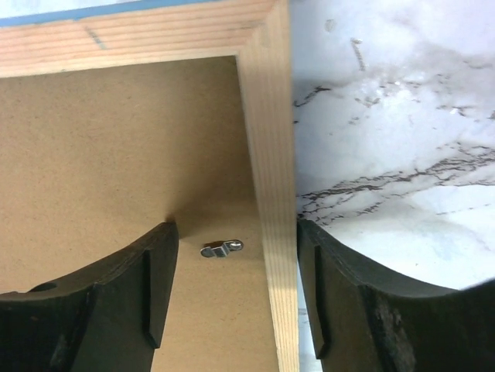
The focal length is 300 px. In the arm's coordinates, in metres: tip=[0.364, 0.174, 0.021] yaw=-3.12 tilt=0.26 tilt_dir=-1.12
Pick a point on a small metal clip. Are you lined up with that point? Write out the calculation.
Small metal clip: at (219, 249)
Going straight down, the gripper lands at: (238, 221)
Gap right in the picture ≈ -0.011 m
Gap up in the picture ≈ -0.021 m
Picture right, in the arm's axes = (cos(yaw), sin(yaw)) = (cos(-3.12), sin(-3.12)) = (-1.000, -0.022)
Picture up, in the arm's axes = (-sin(yaw), cos(yaw)) = (0.022, -1.000)
Move = gap right × picture right + gap up × picture up = -0.011 × (-1.000, -0.022) + (-0.021) × (0.022, -1.000) = (0.011, 0.021) m
New position = tip + move = (0.364, 0.174) + (0.011, 0.021) = (0.375, 0.195) m
Distance to move = √(0.011² + 0.021²) = 0.024 m
Lined up (within 0.02 m)? 0.024 ≥ 0.02, so no
